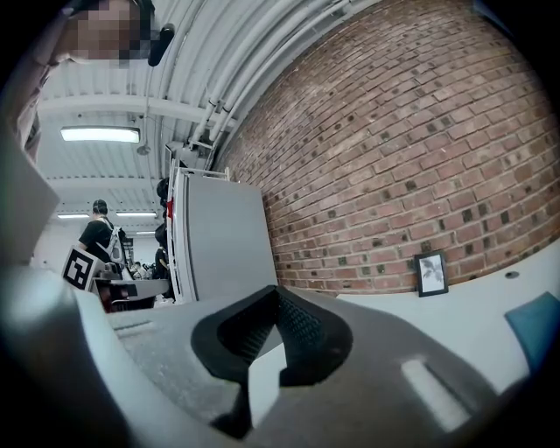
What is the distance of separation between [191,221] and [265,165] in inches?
27.43

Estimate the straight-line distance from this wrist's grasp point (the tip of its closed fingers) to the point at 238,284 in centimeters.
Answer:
63.8

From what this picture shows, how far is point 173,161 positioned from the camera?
1.014m

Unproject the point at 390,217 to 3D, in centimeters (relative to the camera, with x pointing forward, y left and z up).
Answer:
(42.7, -44.6, 2.0)

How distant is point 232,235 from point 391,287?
79.7 cm

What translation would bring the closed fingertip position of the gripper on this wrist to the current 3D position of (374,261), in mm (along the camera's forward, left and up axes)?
(366, -418, -109)

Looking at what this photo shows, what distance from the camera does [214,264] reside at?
0.600 meters

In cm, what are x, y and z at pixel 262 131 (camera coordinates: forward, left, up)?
(102.5, 12.4, 79.7)

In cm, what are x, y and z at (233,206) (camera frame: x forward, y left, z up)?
(75.7, 25.9, 9.8)

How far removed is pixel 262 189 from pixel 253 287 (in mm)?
719

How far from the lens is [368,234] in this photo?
49.4 cm

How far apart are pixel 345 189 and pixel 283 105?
33.12 inches

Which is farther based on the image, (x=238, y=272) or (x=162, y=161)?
(x=162, y=161)

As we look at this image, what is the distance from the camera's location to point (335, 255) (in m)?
0.608

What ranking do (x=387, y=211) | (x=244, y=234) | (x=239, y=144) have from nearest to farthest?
1. (x=387, y=211)
2. (x=244, y=234)
3. (x=239, y=144)

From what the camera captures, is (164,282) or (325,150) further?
(164,282)

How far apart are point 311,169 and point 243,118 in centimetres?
127.0

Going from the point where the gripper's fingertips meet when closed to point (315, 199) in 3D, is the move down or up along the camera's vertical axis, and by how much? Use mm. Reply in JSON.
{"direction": "up", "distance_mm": 175}

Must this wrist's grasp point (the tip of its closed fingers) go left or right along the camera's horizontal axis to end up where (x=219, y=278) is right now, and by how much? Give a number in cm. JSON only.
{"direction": "left", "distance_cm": 27.8}

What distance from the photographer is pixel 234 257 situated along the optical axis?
26.68 inches

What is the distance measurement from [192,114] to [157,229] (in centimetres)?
140.8

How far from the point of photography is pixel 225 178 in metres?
1.385

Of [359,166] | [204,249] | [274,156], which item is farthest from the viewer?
[274,156]

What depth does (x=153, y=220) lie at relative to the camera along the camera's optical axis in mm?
3465

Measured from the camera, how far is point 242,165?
1.281 meters

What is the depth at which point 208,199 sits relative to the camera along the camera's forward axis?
666mm

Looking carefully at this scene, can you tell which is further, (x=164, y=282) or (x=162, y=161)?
(x=162, y=161)
